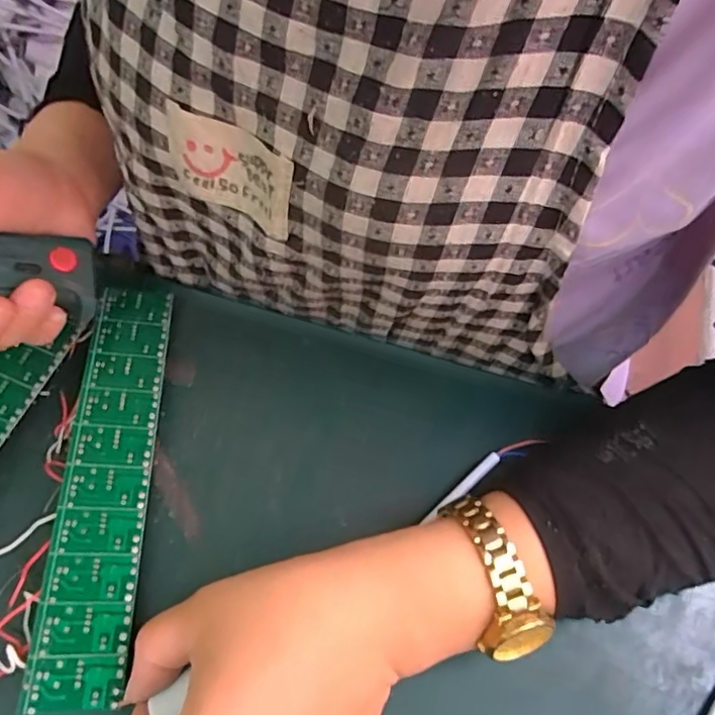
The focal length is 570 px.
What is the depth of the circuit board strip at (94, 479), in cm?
27.5
